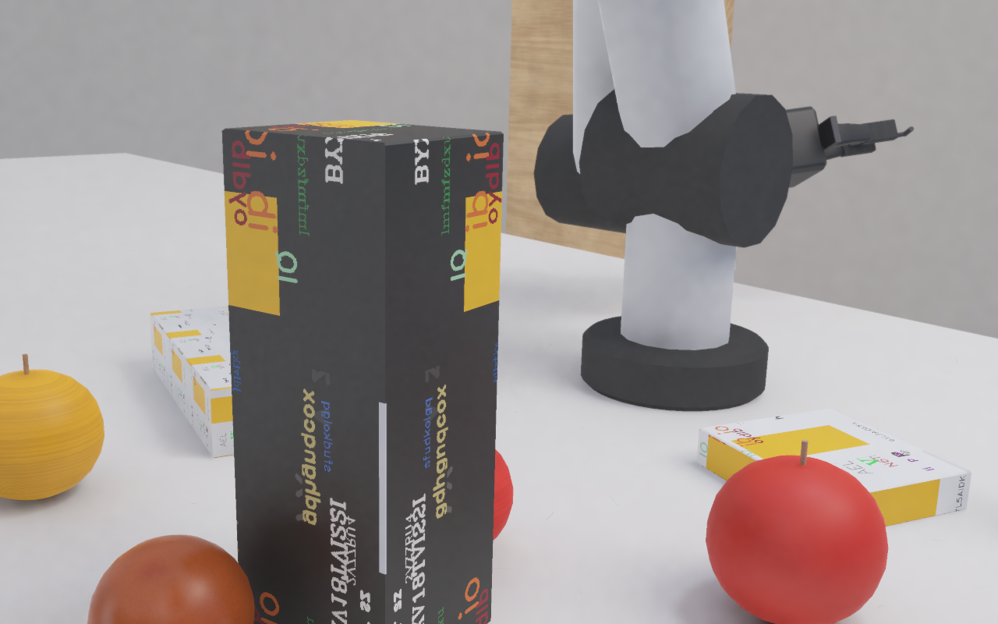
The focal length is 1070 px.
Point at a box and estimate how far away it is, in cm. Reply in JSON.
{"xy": [364, 368], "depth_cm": 35.4}
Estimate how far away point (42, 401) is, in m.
0.515
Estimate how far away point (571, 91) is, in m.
2.201
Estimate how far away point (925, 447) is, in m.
0.642
